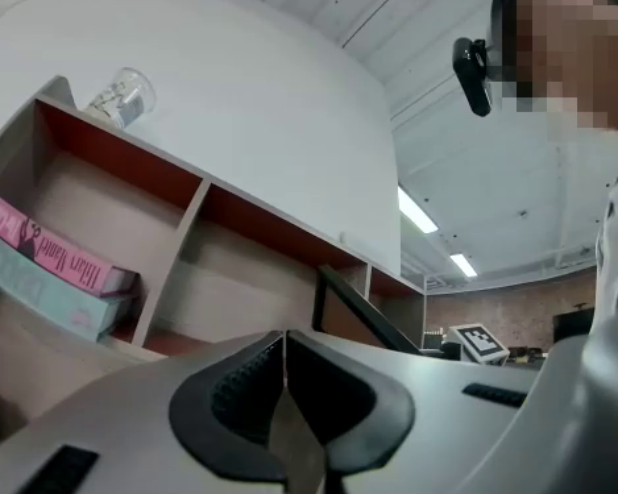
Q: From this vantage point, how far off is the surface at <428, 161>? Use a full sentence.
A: The z-distance from the camera to the surface at <428, 161> is 72.2 inches.
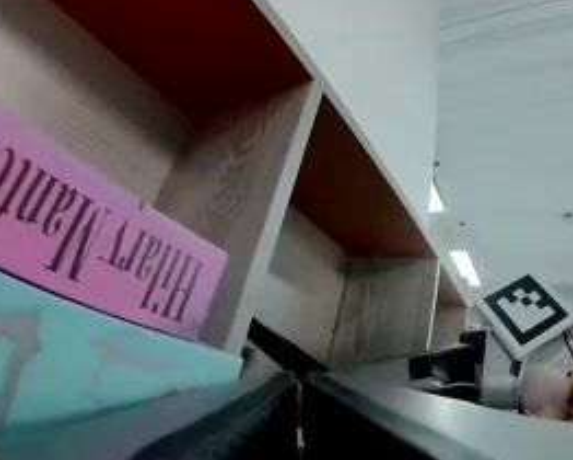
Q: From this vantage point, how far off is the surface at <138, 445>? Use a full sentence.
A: The z-distance from the camera to the surface at <138, 445> is 2.6 inches.
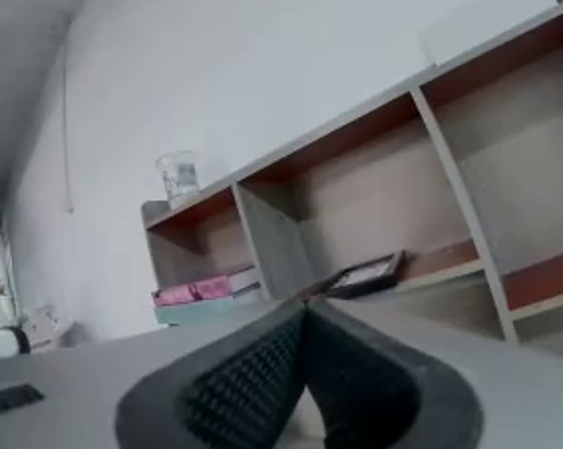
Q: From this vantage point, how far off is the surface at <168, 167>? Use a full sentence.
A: The z-distance from the camera to the surface at <168, 167> is 24.3 inches.
